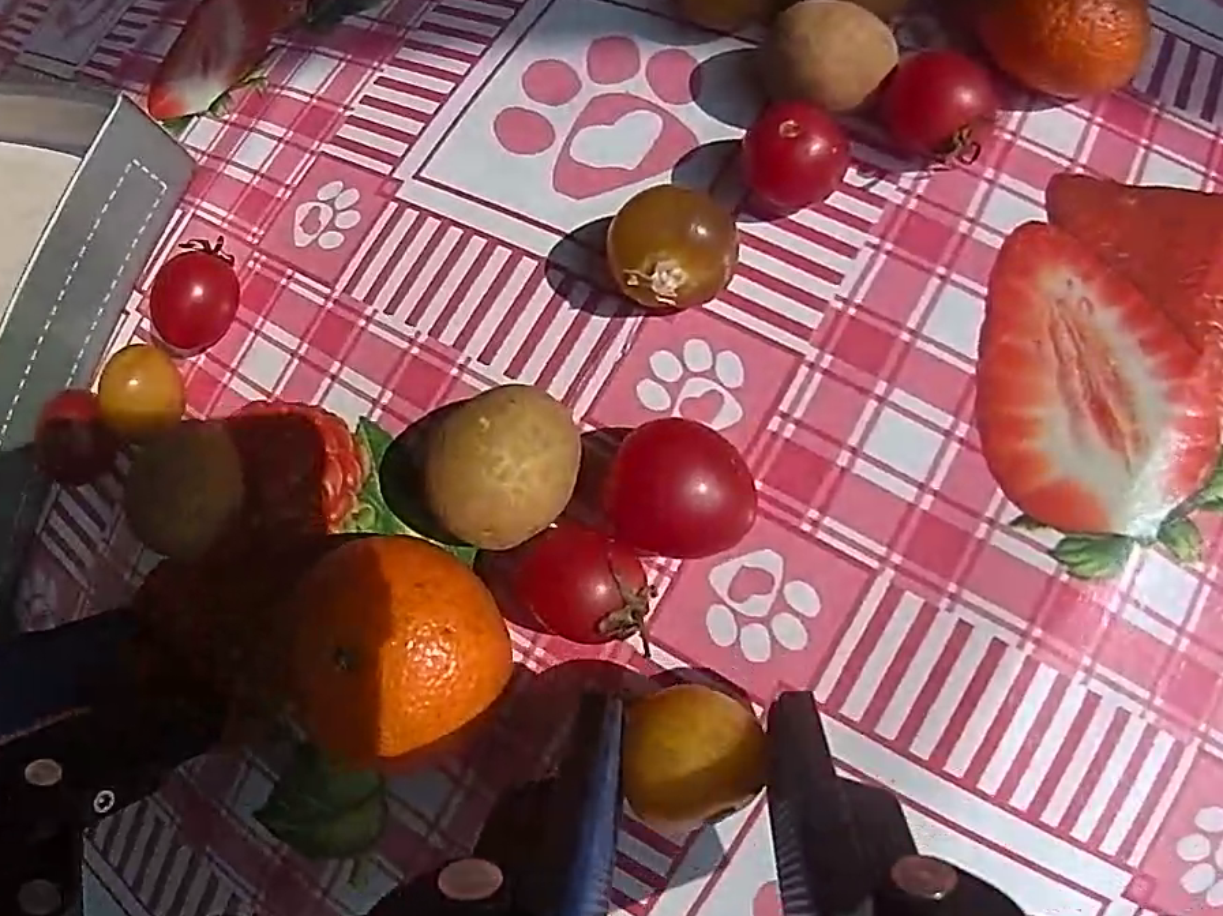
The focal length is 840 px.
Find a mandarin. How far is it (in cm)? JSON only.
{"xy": [1062, 12], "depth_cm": 12.5}
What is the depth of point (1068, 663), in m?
0.129
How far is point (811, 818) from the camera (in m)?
0.089
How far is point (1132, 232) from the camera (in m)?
0.142
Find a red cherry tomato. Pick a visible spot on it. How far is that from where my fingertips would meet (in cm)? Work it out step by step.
Where the fingertips would meet: at (696, 739), depth ≈ 12.9 cm
Red cherry tomato: at (676, 485), depth ≈ 12.8 cm
Forward = object depth - fingertip depth = 12.8 - 12.9 = -0.1 cm
Right of the fingertips ≈ -0.3 cm
Down from the fingertips ≈ -4.0 cm
Total distance = √(forward² + right² + down²) = √((-0.1)² + (-0.3)² + (-4.0)²) = 4.0 cm
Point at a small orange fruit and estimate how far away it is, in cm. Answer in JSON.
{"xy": [396, 646], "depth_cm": 11.8}
